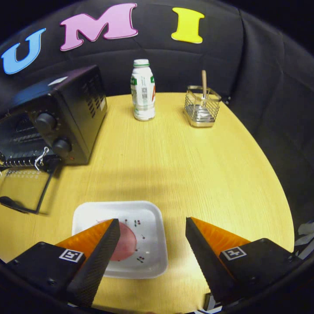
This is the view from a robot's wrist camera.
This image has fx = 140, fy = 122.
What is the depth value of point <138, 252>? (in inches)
Around 6.6 inches.
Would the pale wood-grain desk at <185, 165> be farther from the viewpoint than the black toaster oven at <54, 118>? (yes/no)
Yes.
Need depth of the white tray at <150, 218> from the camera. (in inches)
Around 8.3 inches.
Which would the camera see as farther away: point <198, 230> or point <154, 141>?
Point <154, 141>.
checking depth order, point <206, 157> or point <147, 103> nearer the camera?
Point <206, 157>.
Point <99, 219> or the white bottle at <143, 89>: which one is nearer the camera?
Point <99, 219>.
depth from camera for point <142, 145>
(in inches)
Around 13.1 inches.
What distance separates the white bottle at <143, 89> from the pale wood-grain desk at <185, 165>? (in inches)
Around 9.5 inches.
